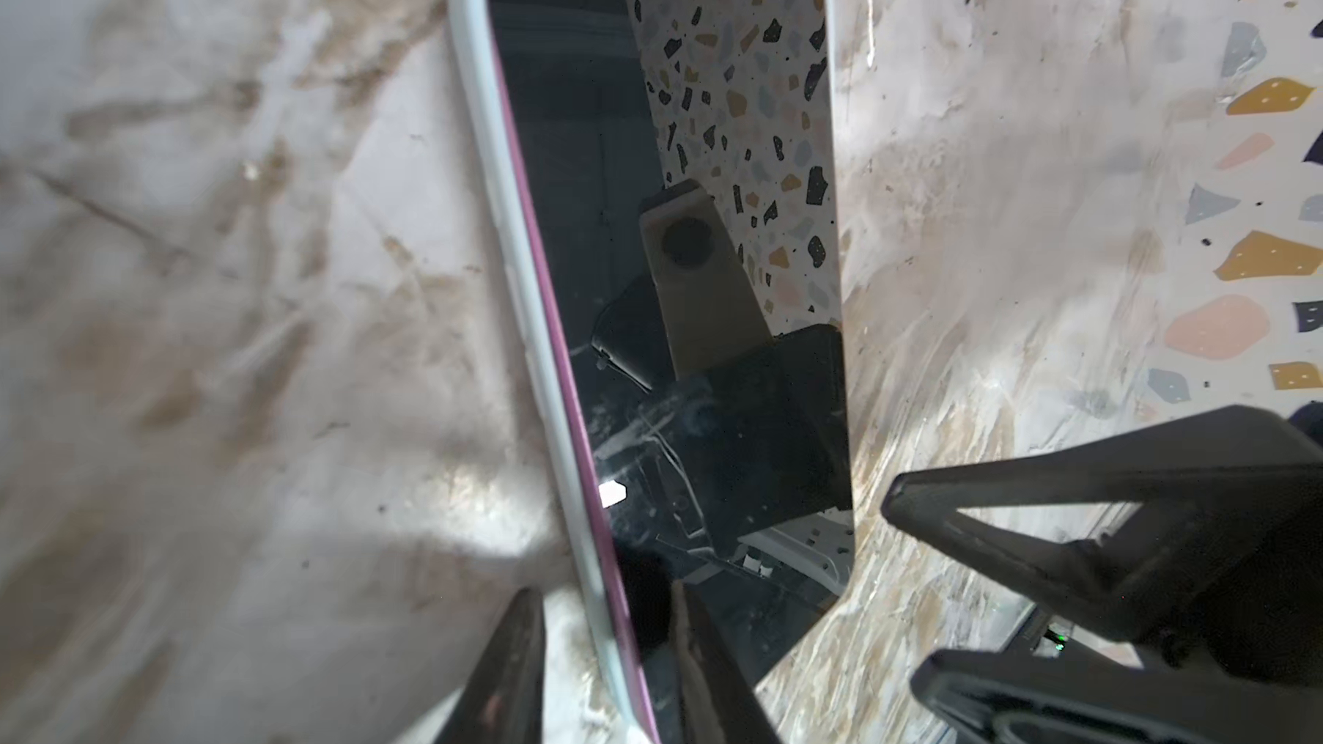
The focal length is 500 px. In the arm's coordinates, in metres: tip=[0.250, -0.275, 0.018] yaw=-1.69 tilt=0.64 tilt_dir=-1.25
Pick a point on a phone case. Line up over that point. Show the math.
Phone case: pixel (602, 610)
Going straight down, the gripper lands at: (587, 604)
Offset right in the image: about 0.003 m
Offset up in the image: about -0.003 m
Image right, in the arm's axes = (cos(yaw), sin(yaw)) = (cos(-1.69), sin(-1.69)) = (-0.119, -0.993)
Image up, in the arm's axes = (-sin(yaw), cos(yaw)) = (0.993, -0.119)
Move = offset right * image right + offset up * image up = 0.003 * (-0.119, -0.993) + (-0.003) * (0.993, -0.119) = (-0.003, -0.003) m
New position = tip + move = (0.250, -0.275) + (-0.003, -0.003) = (0.247, -0.278) m
Length of the move = sqrt((-0.003)^2 + (-0.003)^2) = 0.004 m
Lined up before the move (within 0.02 m)? 0.004 < 0.02, so yes
